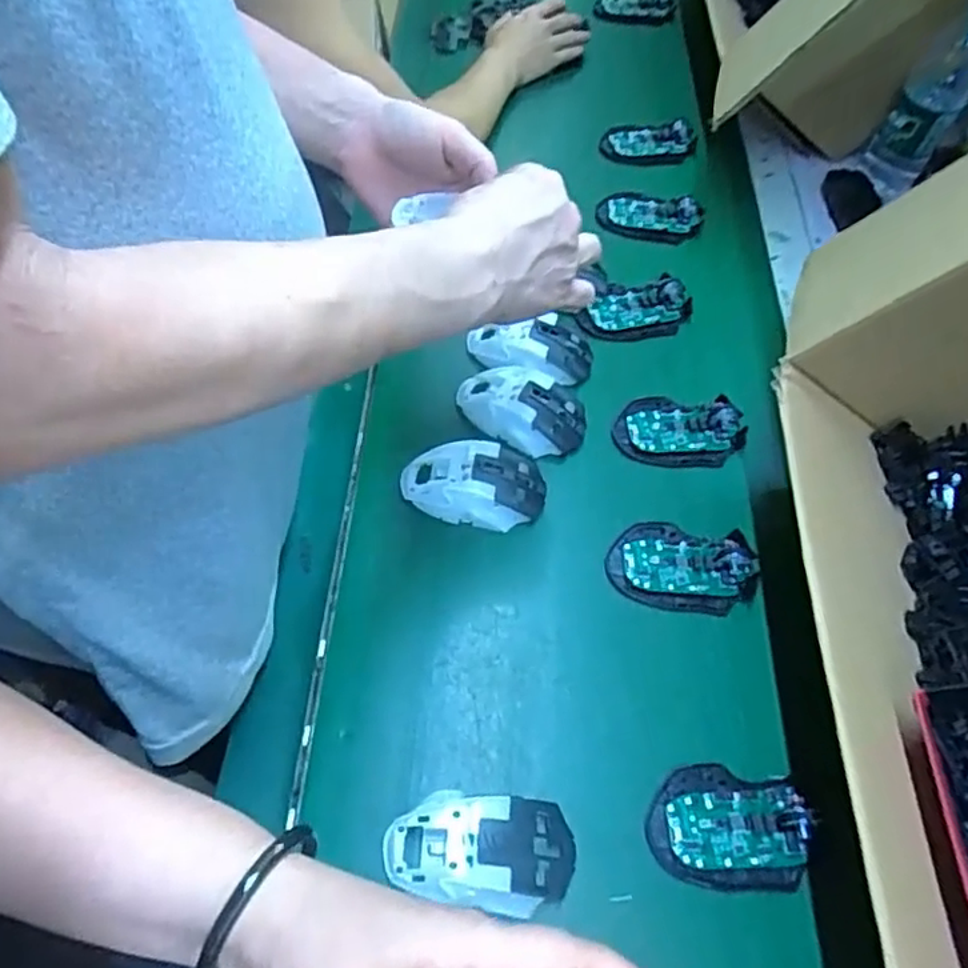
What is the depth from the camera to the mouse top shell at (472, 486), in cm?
61.2
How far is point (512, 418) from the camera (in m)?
0.642
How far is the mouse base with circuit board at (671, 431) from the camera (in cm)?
66.7
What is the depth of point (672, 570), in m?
0.585
